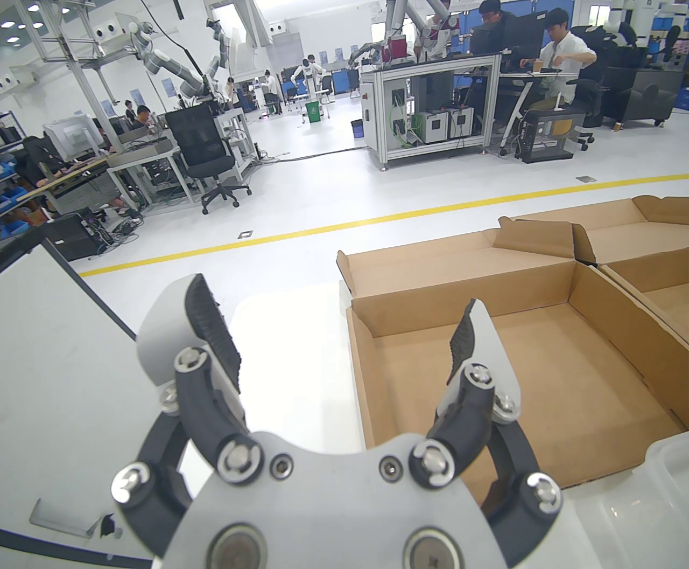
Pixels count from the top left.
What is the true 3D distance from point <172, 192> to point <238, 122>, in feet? Point <172, 192> and point <238, 122> are 4.9 feet apart.
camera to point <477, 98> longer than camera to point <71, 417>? Yes.
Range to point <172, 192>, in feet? Measured from the camera, point <172, 192> is 12.0 feet away.
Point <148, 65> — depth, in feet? Seen from the camera, point <148, 65> lies at a depth of 8.0 feet.
